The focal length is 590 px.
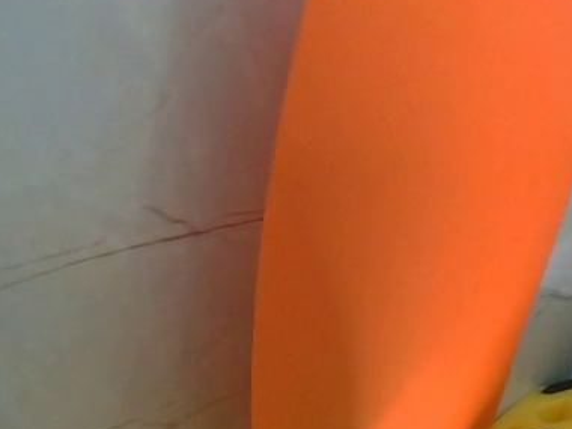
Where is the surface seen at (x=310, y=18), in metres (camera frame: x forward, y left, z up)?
(0.083, -0.004, 0.026)

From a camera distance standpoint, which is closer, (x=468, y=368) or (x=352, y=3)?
(x=352, y=3)

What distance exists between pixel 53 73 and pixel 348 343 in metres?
0.058

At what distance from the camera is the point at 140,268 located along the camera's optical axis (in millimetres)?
77

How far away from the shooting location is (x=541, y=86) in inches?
4.54

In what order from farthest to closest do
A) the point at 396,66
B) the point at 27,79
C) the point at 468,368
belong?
the point at 468,368 → the point at 396,66 → the point at 27,79

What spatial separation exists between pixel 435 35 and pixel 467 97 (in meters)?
0.014

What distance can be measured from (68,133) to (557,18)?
94 mm

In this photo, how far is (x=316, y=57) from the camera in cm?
8.4

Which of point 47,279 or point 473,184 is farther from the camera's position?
point 473,184

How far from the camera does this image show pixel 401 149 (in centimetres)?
9.4

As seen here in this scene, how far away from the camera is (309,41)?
0.274 ft

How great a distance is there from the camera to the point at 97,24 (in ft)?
0.223

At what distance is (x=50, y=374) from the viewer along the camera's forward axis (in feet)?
0.241

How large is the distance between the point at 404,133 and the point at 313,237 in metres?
0.022

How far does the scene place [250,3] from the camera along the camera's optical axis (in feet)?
0.256

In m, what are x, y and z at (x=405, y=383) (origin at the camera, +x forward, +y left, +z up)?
(0.108, -0.023, -0.032)

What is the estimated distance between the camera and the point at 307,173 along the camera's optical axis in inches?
3.41

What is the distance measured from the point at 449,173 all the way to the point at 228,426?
0.186ft

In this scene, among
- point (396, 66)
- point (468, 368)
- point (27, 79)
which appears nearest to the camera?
point (27, 79)

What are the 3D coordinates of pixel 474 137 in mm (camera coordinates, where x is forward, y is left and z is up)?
(105, -34, 14)

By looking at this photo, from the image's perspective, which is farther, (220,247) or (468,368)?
(468,368)
